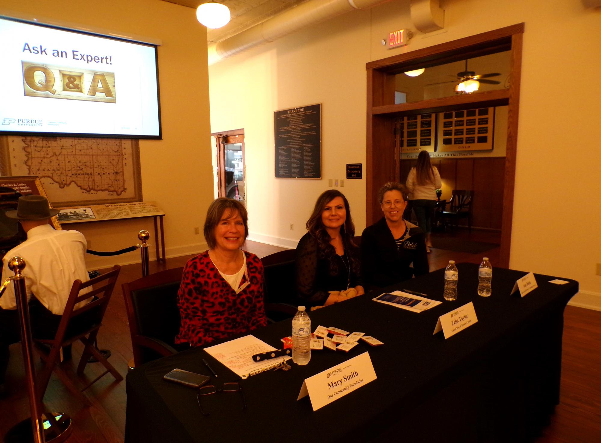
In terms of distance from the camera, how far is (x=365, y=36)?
18.0 feet

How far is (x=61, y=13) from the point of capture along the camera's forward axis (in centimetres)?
485

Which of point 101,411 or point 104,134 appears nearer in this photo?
point 101,411

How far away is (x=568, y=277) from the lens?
386 centimetres

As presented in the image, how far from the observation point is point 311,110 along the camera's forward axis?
6.39 m

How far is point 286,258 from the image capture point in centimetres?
256

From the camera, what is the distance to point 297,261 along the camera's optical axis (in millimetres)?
2367

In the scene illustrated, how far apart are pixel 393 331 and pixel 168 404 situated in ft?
2.91

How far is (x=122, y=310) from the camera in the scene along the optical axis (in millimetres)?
3824

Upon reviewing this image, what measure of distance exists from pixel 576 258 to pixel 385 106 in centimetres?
285

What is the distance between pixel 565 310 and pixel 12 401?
442 cm

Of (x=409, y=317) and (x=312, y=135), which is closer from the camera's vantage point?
(x=409, y=317)

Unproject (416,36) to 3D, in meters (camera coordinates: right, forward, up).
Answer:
(1.41, 4.86, 2.26)

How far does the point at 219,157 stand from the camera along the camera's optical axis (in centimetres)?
890

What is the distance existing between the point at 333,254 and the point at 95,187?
13.7 ft

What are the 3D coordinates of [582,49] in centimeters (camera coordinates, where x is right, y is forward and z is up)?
(258, 364, 157)

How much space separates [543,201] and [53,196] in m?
5.65

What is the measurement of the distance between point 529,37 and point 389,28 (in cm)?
177

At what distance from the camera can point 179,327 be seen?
201 cm

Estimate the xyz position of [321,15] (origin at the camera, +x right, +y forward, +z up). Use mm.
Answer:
(281, 5203, 2691)

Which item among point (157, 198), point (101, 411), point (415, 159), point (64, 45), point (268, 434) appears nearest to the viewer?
point (268, 434)

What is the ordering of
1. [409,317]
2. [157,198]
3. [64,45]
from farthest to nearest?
[157,198] → [64,45] → [409,317]
